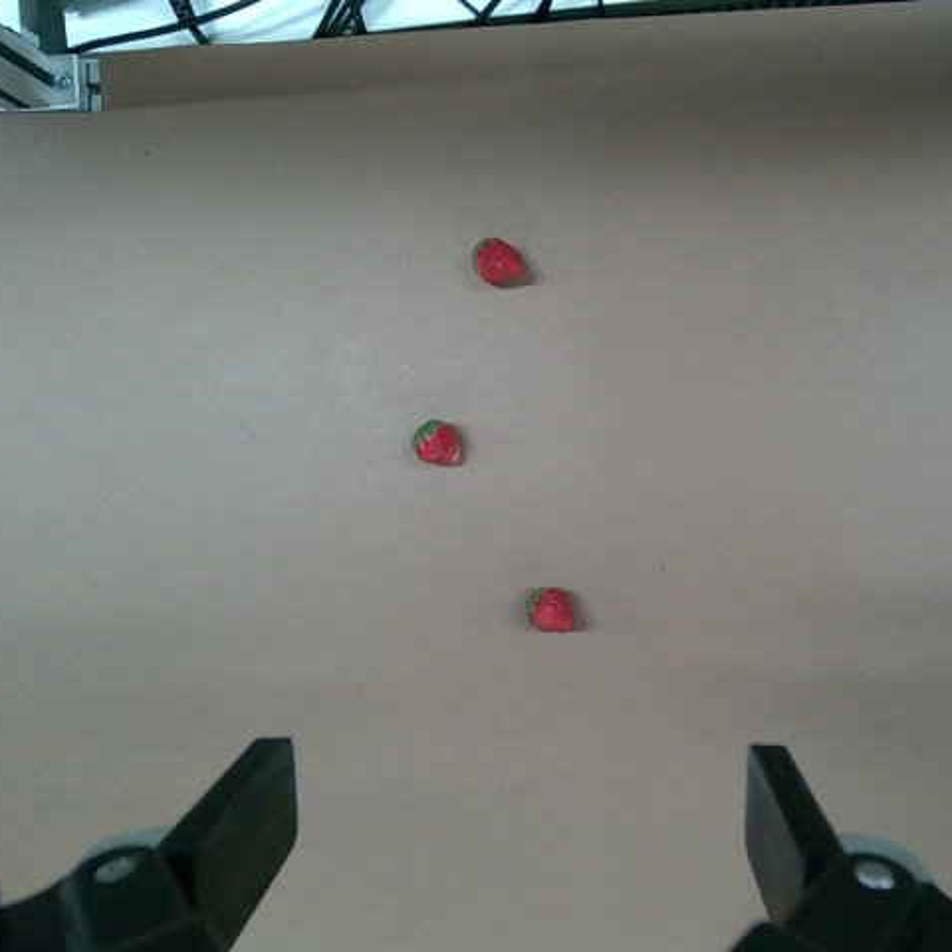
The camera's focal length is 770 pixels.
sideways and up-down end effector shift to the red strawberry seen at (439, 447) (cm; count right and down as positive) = [-8.7, -3.6]
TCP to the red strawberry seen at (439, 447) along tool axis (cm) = 40.7
